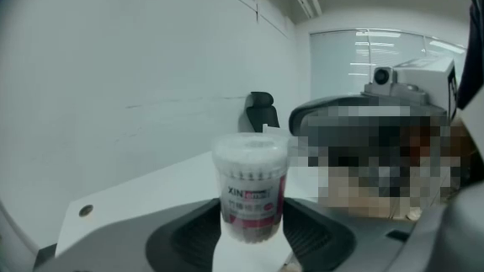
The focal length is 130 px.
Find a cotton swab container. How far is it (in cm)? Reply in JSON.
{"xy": [251, 162], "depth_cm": 7.5}
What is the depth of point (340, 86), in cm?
196.7
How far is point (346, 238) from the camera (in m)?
0.04
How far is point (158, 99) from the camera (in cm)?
64.0
